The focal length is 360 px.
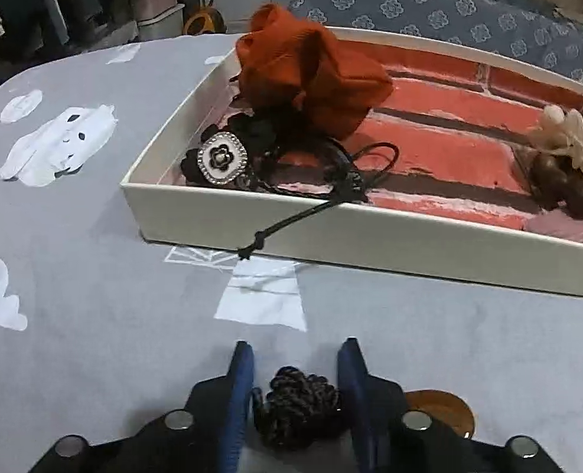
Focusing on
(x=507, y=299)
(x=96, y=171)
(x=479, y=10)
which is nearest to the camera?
(x=507, y=299)

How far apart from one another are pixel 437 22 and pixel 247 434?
4.725 feet

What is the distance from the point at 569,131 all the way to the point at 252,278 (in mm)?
174

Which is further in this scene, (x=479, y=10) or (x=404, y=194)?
(x=479, y=10)

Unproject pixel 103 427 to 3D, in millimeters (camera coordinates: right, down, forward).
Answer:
(-66, 65, 101)

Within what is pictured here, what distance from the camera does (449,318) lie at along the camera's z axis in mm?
130

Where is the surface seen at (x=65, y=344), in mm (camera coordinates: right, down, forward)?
(-92, 42, 123)

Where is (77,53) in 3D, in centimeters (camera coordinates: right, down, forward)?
(-110.2, -97.4, 148.4)

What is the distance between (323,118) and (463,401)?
0.455ft

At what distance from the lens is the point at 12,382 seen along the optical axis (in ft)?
0.357

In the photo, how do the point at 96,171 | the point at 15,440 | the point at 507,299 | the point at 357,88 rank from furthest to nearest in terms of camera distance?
1. the point at 96,171
2. the point at 357,88
3. the point at 507,299
4. the point at 15,440

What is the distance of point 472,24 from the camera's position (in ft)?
3.545

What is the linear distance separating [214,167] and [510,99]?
269 mm

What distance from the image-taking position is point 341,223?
0.430 ft

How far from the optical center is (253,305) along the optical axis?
137mm

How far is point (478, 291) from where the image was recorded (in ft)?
0.453

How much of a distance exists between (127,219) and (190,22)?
119.64 inches

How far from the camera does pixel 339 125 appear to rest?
0.178 m

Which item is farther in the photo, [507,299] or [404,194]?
[404,194]

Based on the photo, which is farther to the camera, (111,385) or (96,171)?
(96,171)

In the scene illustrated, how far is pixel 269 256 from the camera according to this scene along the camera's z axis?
15.3 centimetres

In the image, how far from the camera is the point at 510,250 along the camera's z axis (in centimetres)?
12.3

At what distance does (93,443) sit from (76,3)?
1837mm
